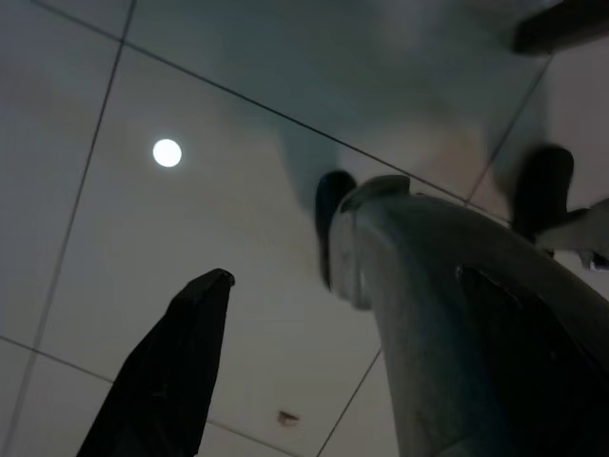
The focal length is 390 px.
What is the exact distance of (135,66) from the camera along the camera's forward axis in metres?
0.559

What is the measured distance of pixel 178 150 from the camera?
58.8 centimetres

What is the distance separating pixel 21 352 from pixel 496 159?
866 millimetres

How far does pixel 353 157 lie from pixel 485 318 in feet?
1.710

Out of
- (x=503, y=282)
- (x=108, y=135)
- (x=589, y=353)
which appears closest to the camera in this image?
(x=589, y=353)

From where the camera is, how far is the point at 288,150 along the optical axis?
1.954 ft

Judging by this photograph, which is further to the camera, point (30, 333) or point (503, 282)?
point (30, 333)

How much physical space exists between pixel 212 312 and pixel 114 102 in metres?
0.580

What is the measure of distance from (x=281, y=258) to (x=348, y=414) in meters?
0.347

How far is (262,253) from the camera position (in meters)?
0.634

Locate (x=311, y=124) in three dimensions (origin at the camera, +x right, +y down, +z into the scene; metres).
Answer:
(0.005, -0.155, 0.582)

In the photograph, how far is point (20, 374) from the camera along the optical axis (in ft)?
2.276

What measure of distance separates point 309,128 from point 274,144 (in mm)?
59

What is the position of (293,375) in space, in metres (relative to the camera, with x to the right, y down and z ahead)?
(-0.027, 0.272, 0.711)

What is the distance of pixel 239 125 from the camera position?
1.910 feet

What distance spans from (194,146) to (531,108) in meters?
0.505

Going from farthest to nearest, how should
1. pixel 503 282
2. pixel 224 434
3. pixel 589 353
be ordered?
1. pixel 224 434
2. pixel 503 282
3. pixel 589 353

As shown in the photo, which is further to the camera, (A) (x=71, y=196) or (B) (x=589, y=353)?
(A) (x=71, y=196)

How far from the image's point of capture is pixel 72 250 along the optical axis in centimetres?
63.2

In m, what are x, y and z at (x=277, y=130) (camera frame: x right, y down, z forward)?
(-0.046, -0.146, 0.588)

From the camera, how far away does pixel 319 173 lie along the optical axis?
1.979ft

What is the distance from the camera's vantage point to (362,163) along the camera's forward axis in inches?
23.83
